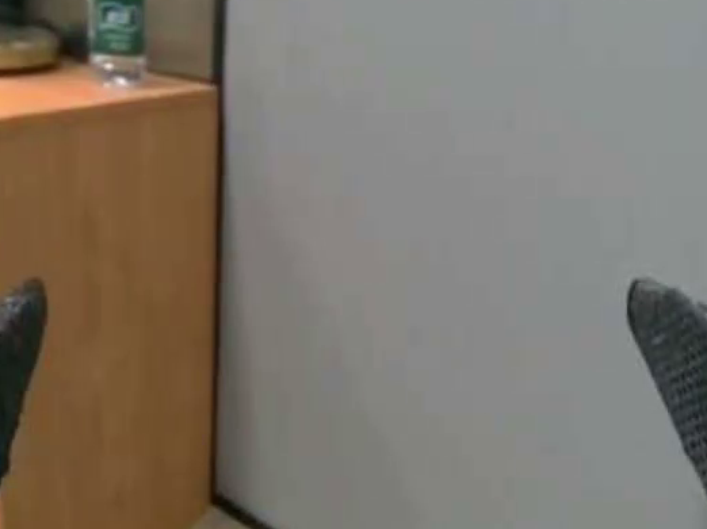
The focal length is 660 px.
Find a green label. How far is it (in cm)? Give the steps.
Pixel: (117, 34)
Edges: (91, 20), (144, 20)
Size in the image = 144 - 91 = 53 px
Physical size ~ 5.4 cm
Depth = focal length * physical size / size in the image = 660 * 5.4 / 53 = 67.2 cm
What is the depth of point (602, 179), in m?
0.545
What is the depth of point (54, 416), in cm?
65.2
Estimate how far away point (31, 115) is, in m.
0.565
